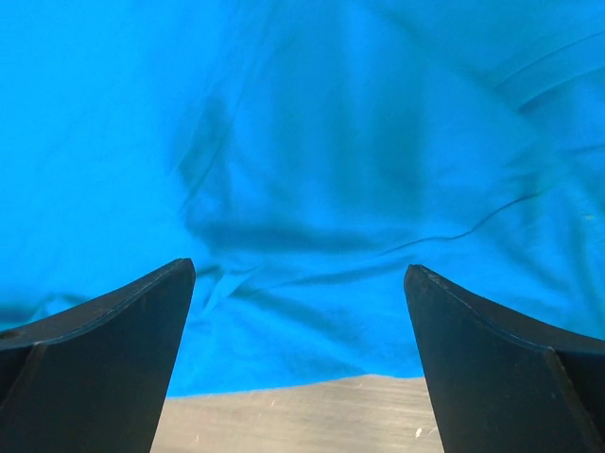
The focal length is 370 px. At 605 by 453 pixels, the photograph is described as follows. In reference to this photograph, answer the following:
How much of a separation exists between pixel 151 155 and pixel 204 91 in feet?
0.19

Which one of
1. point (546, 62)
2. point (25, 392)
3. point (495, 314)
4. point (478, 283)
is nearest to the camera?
point (25, 392)

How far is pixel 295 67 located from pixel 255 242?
0.364 feet

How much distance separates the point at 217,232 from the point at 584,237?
215 millimetres

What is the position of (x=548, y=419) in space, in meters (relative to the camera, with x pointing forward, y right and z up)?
(0.065, 0.043, -0.034)

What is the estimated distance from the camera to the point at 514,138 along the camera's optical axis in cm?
18.9

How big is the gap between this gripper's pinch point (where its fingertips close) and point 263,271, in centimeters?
10.7

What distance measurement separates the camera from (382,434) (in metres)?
0.27

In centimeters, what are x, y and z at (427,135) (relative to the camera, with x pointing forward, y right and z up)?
(20.1, 6.7, 4.9)

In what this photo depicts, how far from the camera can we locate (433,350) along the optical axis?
0.12 m

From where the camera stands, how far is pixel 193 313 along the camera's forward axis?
27.8 centimetres

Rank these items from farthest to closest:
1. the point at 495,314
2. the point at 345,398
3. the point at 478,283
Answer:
1. the point at 345,398
2. the point at 478,283
3. the point at 495,314

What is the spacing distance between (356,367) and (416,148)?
15.3cm

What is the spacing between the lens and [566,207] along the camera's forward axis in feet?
0.62

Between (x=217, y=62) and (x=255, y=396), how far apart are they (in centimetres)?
24.6

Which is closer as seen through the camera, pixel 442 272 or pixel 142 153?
pixel 442 272

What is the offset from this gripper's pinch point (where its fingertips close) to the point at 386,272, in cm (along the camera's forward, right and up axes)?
(8.1, 5.4, -1.1)

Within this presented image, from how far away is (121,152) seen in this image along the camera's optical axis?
0.25 meters

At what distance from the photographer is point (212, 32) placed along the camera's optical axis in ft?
0.70

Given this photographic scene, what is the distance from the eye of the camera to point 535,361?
0.215 feet

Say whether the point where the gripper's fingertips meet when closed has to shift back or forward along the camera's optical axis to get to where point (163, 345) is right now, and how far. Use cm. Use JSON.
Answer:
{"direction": "back", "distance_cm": 3.1}

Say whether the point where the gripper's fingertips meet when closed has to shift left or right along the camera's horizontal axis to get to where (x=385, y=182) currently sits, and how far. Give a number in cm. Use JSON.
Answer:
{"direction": "right", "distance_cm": 5.0}

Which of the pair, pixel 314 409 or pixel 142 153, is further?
pixel 314 409

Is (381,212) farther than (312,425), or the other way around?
(312,425)

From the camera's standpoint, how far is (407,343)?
0.24 meters

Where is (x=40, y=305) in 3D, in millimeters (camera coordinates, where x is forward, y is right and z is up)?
(322, -232, -70)

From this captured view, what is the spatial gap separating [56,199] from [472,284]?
0.985 ft
